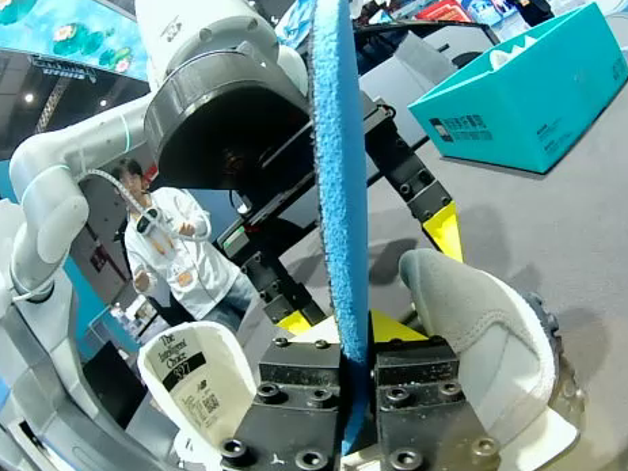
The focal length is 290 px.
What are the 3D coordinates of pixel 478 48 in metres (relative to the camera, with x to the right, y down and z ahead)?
(1.567, -1.847, 2.055)

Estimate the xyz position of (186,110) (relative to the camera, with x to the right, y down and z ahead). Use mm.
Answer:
(-50, -45, 94)

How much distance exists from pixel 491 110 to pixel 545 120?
71 mm

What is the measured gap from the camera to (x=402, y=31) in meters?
2.107

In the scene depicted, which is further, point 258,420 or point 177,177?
point 177,177

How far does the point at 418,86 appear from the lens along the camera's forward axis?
2.262m

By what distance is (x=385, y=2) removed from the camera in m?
4.589

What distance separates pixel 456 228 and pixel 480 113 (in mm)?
275

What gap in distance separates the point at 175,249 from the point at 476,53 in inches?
116.87

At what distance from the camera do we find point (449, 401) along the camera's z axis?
62mm

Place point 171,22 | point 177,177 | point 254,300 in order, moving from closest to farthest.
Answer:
point 177,177
point 171,22
point 254,300

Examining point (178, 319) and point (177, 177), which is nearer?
point (177, 177)

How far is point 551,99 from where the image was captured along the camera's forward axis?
22.4 centimetres

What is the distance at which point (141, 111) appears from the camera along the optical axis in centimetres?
49.6

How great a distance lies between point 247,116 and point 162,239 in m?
1.508

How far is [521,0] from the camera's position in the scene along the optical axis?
5.265 ft

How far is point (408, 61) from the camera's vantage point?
697 millimetres

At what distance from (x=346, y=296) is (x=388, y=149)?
9.4cm

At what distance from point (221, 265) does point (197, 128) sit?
1438 millimetres

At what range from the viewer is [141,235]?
1.373 m

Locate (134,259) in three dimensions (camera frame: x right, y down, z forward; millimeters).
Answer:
(-1014, 158, 1394)

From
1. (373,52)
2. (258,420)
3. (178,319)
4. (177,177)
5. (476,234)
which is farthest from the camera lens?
(178,319)
